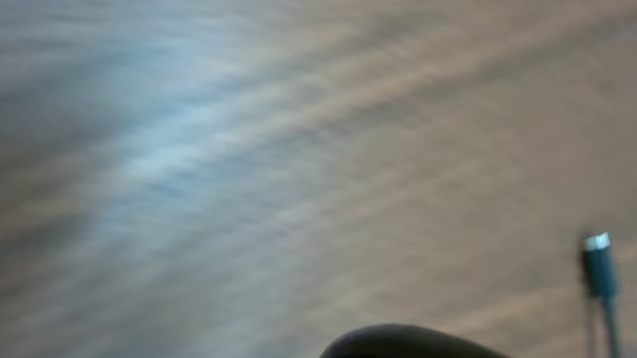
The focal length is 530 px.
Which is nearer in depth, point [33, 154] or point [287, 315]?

Point [33, 154].

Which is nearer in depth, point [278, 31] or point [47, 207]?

Point [47, 207].

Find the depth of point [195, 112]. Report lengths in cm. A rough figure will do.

17 cm.

